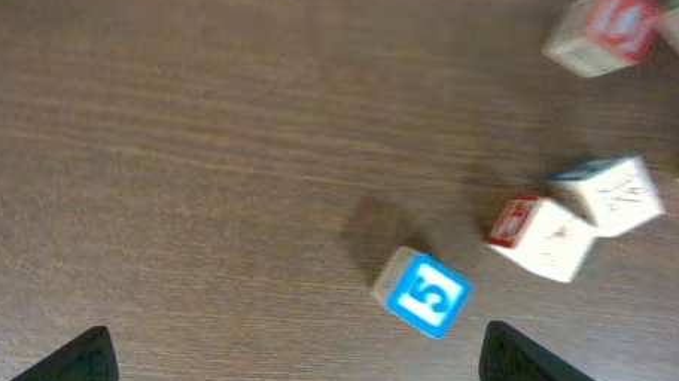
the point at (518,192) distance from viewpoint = 26.4 cm
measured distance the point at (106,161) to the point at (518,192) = 21.4 cm
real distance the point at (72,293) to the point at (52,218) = 3.9 cm
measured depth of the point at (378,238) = 25.3 cm
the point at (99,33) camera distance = 23.2 cm
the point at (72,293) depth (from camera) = 23.0 cm
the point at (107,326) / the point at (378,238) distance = 14.3 cm
